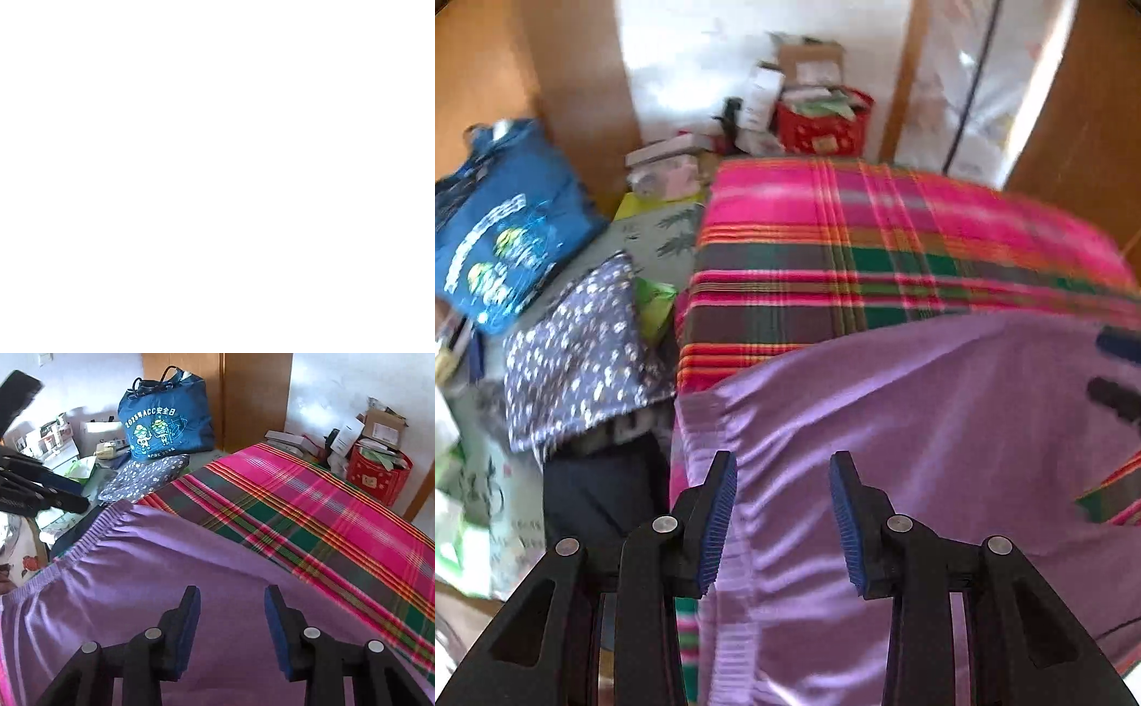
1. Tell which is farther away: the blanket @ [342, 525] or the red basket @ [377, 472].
red basket
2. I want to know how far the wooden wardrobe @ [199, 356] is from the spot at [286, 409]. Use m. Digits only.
0.698
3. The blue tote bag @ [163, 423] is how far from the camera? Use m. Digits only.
0.605
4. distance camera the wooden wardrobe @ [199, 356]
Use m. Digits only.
0.782
